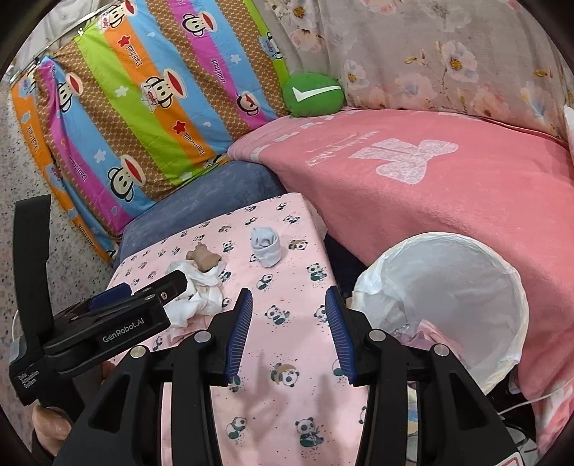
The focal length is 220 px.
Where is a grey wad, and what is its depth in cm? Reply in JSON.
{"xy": [266, 246], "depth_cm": 34.8}
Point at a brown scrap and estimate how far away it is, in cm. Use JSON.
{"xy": [203, 259], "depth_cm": 39.0}
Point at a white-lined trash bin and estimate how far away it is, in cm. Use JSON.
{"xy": [448, 298], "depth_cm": 31.6}
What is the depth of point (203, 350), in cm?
7.2
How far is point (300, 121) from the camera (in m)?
1.012
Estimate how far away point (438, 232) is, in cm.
27.8
